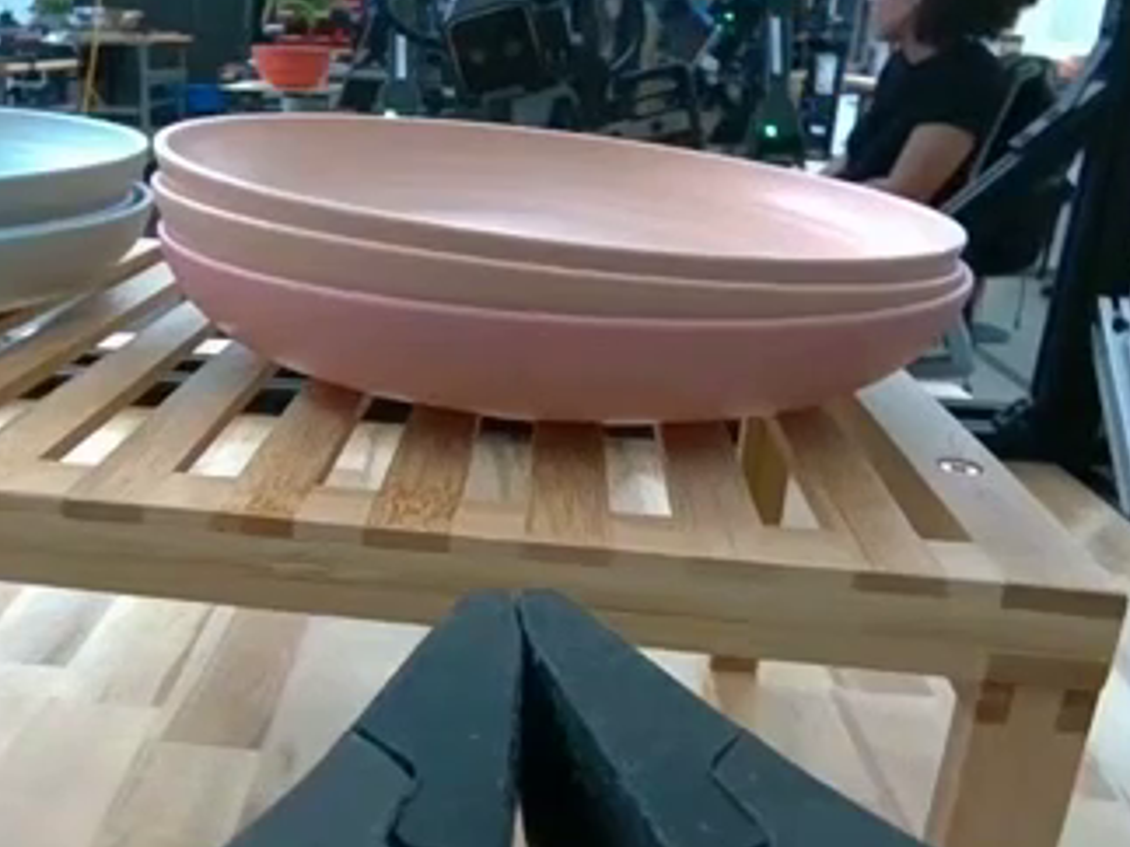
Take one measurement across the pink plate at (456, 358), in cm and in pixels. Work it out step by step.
Actual size ≈ 15.1 cm
Opposite edges: (206, 314), (912, 358)
Apparent size = √((912 - 206)² + (358 - 314)²) = 707 px
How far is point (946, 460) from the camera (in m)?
0.242
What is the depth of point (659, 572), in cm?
19.5
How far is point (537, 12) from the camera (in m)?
0.579
